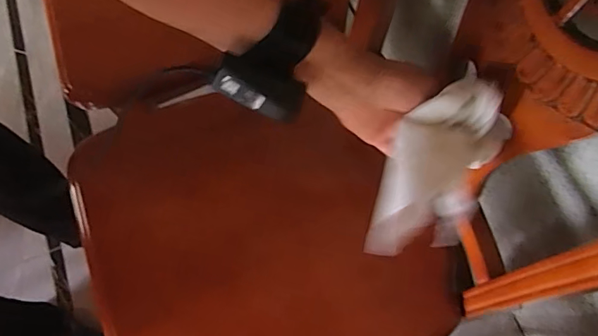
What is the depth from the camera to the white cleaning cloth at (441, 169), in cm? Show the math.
Edges: (471, 61), (376, 255)
Actual size across the view ~ 18.2 cm
Apparent size = sqrt((471 - 376)**2 + (255 - 61)**2) = 216 px
Focal length ~ 460 px
Distance = focal length * actual size / apparent size = 460 * 18.2 / 216 = 38.8 cm
